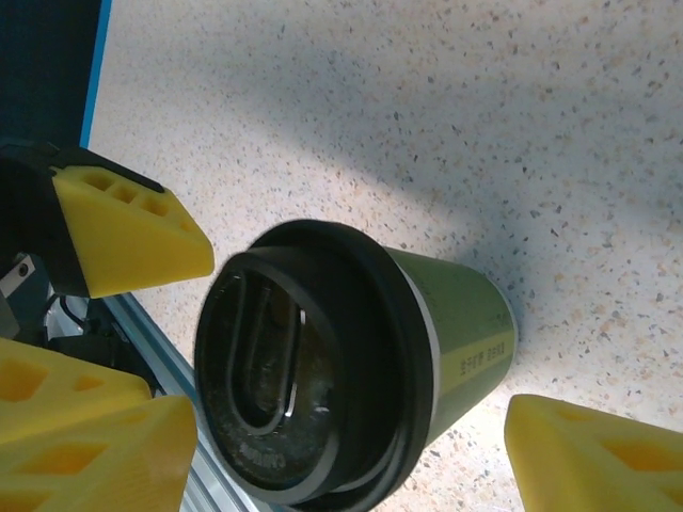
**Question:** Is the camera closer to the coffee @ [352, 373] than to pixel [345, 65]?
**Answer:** Yes.

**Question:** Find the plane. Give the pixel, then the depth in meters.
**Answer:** The camera can't see the plane from here.

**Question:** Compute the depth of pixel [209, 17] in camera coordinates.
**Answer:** The camera is 0.379 m from pixel [209, 17].

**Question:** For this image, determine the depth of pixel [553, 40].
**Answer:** Approximately 0.183 m.

